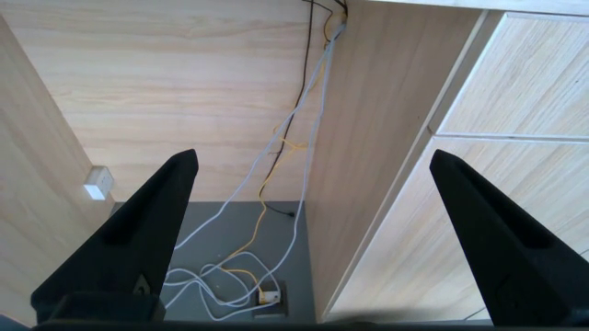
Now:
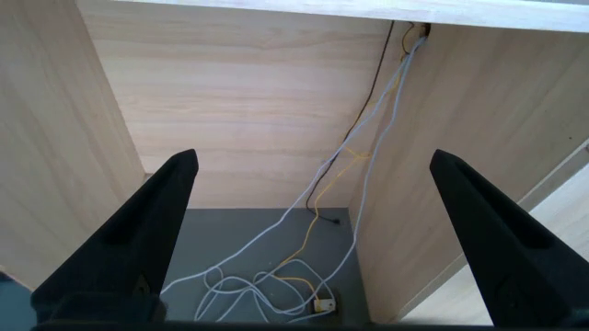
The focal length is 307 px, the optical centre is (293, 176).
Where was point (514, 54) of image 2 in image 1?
[391, 36]
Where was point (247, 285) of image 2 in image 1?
[192, 277]
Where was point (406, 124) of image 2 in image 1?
[333, 114]
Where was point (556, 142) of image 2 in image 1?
[414, 122]
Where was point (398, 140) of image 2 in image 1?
[329, 130]
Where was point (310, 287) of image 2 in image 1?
[254, 279]
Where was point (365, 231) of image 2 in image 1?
[313, 224]
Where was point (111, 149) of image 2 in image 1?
[42, 138]
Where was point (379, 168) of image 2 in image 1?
[320, 160]
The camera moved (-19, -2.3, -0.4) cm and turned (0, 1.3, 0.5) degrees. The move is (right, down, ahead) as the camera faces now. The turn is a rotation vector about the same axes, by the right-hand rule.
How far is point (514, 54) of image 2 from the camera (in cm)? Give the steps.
Match in image 1: (391, 36)
Lens distortion: small
Without the rotation = (391, 36) rotated by (0, -1.3, -0.5) degrees = (382, 36)
Shift in x = 382 - 514 = -132 px
Pixels from centre = 382 - 293 = 89 px
Depth = (focal length * move right - pixels from centre * move ahead) / shift = (307 * (-19) - 89 * (-0.4)) / (-132) = (-5833 - (-35.6)) / (-132) = -5797.4 / (-132) = 43.9 cm
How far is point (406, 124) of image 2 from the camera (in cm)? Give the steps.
Match in image 1: (333, 114)
Lens distortion: small
Without the rotation = (333, 114) rotated by (0, -1.3, -0.5) degrees = (325, 114)
Shift in x = 325 - 406 = -81 px
Pixels from centre = 325 - 293 = 32 px
Depth = (focal length * move right - pixels from centre * move ahead) / shift = (307 * (-19) - 32 * (-0.4)) / (-81) = (-5833 - (-12.8)) / (-81) = -5820.2 / (-81) = 71.9 cm
